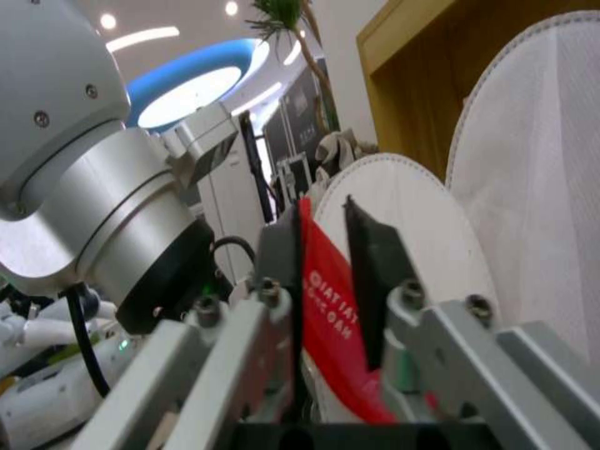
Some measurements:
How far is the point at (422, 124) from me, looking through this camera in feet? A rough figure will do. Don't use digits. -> three feet
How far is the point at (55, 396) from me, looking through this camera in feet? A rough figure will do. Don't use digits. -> four feet
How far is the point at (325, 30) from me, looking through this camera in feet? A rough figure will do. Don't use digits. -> six feet
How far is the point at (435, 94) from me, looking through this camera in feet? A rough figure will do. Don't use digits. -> three feet
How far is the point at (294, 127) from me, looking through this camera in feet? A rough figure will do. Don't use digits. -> ten feet
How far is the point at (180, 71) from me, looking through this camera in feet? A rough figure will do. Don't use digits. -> sixteen feet
